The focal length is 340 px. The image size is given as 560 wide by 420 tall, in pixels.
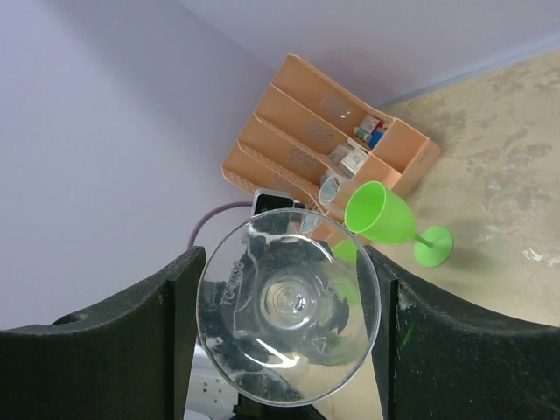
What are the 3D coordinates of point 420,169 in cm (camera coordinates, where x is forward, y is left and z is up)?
(65.9, -25.9, 8.7)

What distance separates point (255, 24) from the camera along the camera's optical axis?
82.9 cm

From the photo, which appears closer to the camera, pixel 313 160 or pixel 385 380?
pixel 385 380

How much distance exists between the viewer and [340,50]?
79.8 cm

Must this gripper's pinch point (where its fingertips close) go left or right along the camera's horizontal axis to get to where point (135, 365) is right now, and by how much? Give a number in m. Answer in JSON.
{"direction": "left", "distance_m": 0.031}

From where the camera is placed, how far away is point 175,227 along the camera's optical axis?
2.840ft

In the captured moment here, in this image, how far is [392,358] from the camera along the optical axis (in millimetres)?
98

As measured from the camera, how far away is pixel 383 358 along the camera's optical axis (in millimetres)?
106

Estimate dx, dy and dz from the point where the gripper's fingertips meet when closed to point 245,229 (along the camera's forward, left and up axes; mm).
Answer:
(-17, 14, 10)

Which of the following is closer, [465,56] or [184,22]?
[465,56]

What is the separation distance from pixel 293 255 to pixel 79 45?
2.892 ft

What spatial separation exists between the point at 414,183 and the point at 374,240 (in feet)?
0.72

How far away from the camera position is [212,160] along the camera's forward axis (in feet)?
2.96

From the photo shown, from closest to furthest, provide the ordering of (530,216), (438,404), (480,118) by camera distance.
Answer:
(438,404) → (530,216) → (480,118)

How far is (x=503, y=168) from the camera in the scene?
0.53 metres

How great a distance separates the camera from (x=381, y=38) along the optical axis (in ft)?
2.34

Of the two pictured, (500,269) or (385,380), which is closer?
(385,380)

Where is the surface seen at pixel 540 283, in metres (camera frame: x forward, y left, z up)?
(0.424, -0.318, -0.086)

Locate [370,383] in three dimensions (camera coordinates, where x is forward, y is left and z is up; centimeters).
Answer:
(57.2, -14.2, -28.4)

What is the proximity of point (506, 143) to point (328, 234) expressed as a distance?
1.806 ft

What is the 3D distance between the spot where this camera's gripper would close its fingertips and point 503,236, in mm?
460

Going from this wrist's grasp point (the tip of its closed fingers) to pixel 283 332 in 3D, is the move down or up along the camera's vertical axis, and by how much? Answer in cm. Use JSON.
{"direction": "down", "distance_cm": 2.7}

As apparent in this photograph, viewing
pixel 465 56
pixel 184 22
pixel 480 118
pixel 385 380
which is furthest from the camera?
pixel 184 22

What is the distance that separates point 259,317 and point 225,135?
2.760ft

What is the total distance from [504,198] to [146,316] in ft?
1.85

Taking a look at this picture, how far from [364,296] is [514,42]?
68.9cm

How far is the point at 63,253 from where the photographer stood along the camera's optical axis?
76.3 cm
